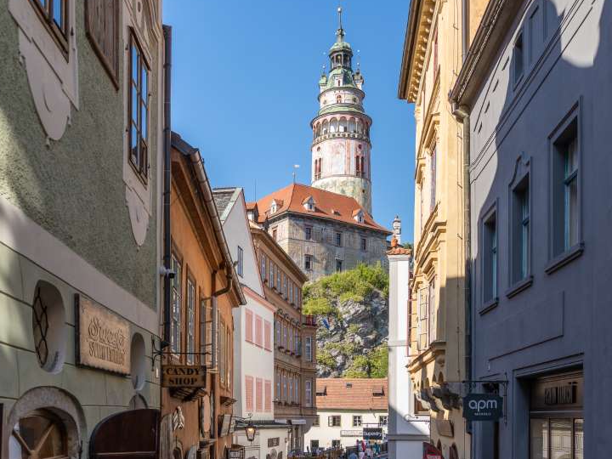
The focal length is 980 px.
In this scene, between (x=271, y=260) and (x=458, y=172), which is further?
(x=271, y=260)

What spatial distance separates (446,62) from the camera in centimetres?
1984

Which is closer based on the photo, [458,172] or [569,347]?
[569,347]

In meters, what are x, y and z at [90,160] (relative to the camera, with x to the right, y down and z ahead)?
(-1.93, -0.62, 8.85)

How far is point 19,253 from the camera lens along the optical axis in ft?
21.8

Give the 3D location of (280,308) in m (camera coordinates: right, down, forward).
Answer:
(-1.29, 3.95, 48.84)

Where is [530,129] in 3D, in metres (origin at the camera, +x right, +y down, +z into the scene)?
(2.79, -1.24, 12.23)

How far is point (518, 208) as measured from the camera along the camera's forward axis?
13287mm

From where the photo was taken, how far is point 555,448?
11333 millimetres

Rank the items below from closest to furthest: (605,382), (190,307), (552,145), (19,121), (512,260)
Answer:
(19,121) → (605,382) → (552,145) → (512,260) → (190,307)

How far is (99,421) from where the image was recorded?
904 cm

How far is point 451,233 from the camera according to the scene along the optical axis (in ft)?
60.7

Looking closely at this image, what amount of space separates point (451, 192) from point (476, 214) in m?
1.85

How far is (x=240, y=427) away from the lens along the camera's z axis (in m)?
29.1

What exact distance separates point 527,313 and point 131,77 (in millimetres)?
5649

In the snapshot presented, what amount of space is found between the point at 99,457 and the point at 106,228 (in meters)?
2.30

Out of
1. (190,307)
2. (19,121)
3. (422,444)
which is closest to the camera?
(19,121)

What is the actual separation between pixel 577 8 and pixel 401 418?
24.7m

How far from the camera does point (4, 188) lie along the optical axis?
6322mm

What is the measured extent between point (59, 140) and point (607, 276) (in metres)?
4.91

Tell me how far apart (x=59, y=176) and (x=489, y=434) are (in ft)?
31.3

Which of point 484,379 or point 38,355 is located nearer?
point 38,355

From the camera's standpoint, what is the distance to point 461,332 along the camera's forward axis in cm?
1804
